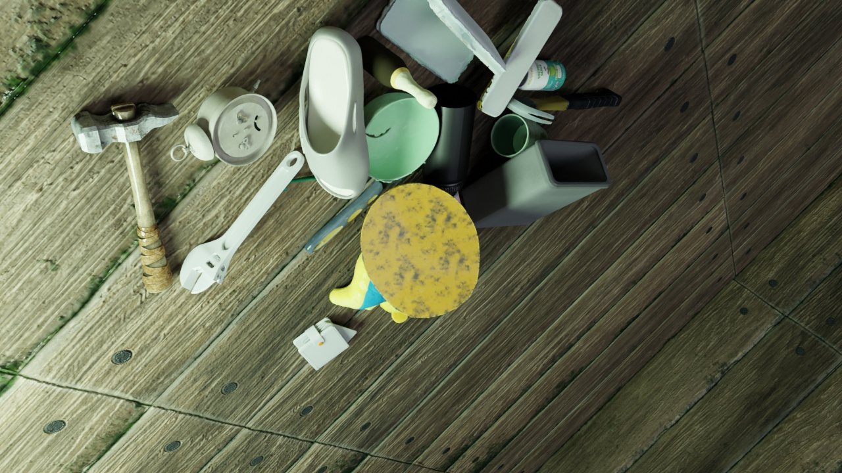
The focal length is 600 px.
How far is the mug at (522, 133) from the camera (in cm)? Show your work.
Edge pixels: (494, 151), (540, 124)
Real span across the line of sight: about 10.3 cm
Span in the image = sqrt((540 - 494)^2 + (151 - 124)^2) = 53 px
Distance from the camera = focal length * real span / span in the image = 600 * 10.3 / 53 = 116.6 cm
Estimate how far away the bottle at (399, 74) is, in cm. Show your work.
Edge pixels: (357, 40), (436, 103)
Real span across the line of sight: about 14.4 cm
Span in the image = sqrt((436 - 357)^2 + (103 - 40)^2) = 101 px
Distance from the camera = focal length * real span / span in the image = 600 * 14.4 / 101 = 85.5 cm
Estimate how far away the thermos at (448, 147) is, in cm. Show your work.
Edge pixels: (453, 84), (445, 191)
Real span across the line of sight: about 19.2 cm
Span in the image = sqrt((453 - 445)^2 + (191 - 84)^2) = 107 px
Distance from the camera = focal length * real span / span in the image = 600 * 19.2 / 107 = 107.7 cm
